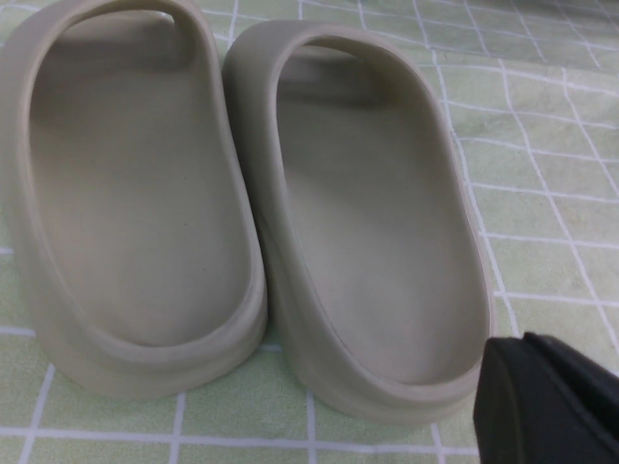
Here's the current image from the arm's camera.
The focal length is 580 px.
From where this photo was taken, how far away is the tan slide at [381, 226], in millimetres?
approx. 266 mm
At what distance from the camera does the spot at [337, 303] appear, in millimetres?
approx. 230 mm
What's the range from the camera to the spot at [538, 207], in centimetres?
approx. 33.2 cm
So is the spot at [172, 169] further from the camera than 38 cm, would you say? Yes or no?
no
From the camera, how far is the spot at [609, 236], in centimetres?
approx. 32.5 cm
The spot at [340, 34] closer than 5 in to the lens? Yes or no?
no
